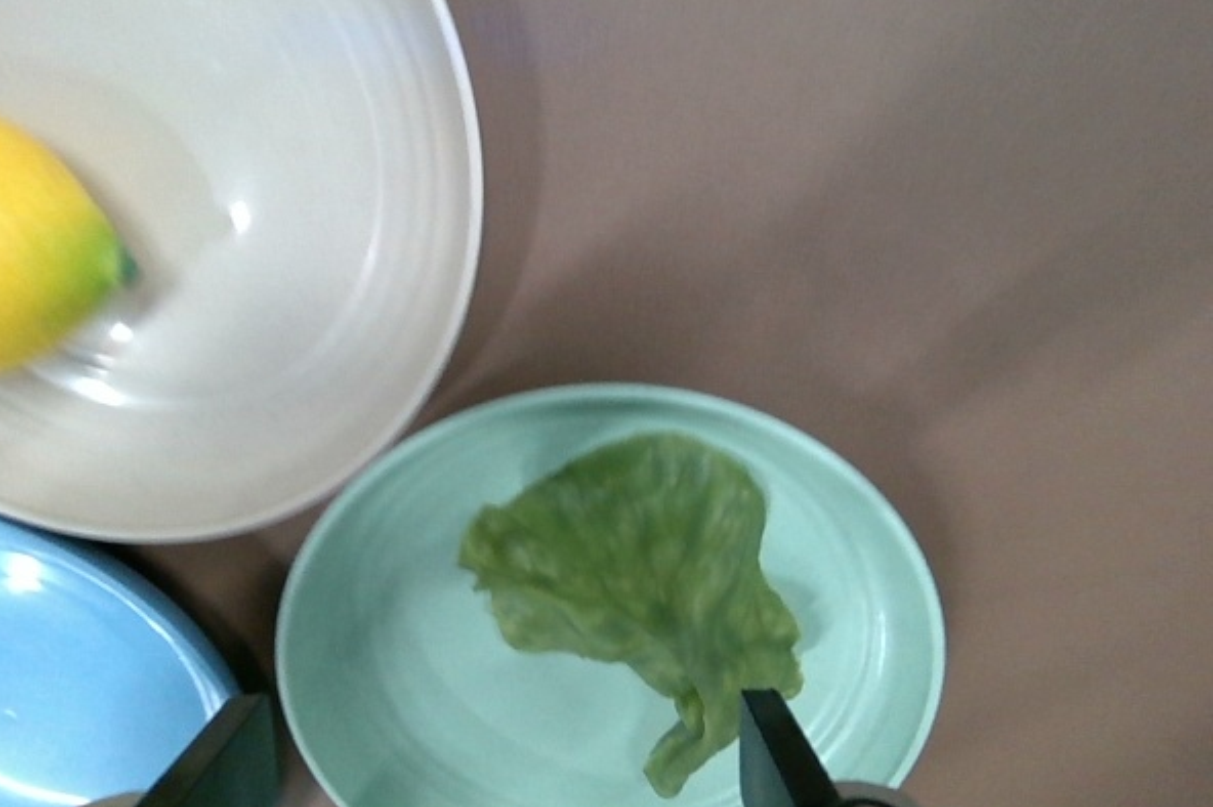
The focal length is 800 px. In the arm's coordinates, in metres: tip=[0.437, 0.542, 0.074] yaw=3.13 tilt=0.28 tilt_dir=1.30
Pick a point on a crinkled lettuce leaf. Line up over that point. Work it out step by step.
Crinkled lettuce leaf: at (623, 556)
Spot straight below the gripper: (537, 543)
Error right in the picture ≈ 0.024 m
Error up in the picture ≈ -0.003 m
Picture right, in the arm's axes = (cos(yaw), sin(yaw)) = (cos(3.13), sin(3.13)) = (-1.000, 0.012)
Picture up, in the arm's axes = (-sin(yaw), cos(yaw)) = (-0.012, -1.000)
Move = error right × picture right + error up × picture up = 0.024 × (-1.000, 0.012) + (-0.003) × (-0.012, -1.000) = (-0.024, 0.003) m
Target = tip + move = (0.437, 0.542) + (-0.024, 0.003) = (0.413, 0.545) m
Length of the move = √((-0.024)² + 0.003²) = 0.024 m
Lined up already (within 0.02 m)? 0.024 ≥ 0.02, so no
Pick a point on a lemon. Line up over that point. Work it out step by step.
Lemon: at (13, 257)
Spot straight below the gripper: (537, 543)
Error right in the picture ≈ -0.109 m
Error up in the picture ≈ 0.085 m
Picture right, in the arm's axes = (cos(yaw), sin(yaw)) = (cos(3.13), sin(3.13)) = (-1.000, 0.012)
Picture up, in the arm's axes = (-sin(yaw), cos(yaw)) = (-0.012, -1.000)
Move = error right × picture right + error up × picture up = -0.109 × (-1.000, 0.012) + 0.085 × (-0.012, -1.000) = (0.108, -0.086) m
Target = tip + move = (0.437, 0.542) + (0.108, -0.086) = (0.545, 0.456) m
Length of the move = √(0.108² + (-0.086)²) = 0.138 m
Lined up already (within 0.02 m)? 0.138 ≥ 0.02, so no
